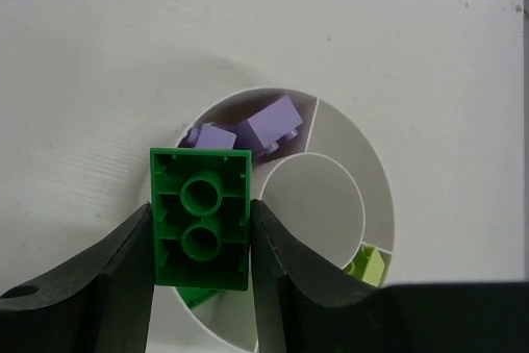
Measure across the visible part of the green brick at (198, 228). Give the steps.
Physical size ≈ 4.6 cm
Opposite edges: (197, 287), (200, 150)
Size in the image = √((200 − 197)² + (287 − 150)²) = 137 px
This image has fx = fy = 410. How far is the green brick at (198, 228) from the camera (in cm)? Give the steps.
Distance = focal length × physical size ÷ size in the image = 410 × 4.6 ÷ 137 = 13.8 cm
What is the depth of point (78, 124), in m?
0.28
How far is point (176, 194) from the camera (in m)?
0.14
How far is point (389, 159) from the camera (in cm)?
37.7
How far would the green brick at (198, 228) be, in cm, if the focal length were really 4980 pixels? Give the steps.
Distance = focal length × physical size ÷ size in the image = 4980 × 4.6 ÷ 137 = 167.2 cm
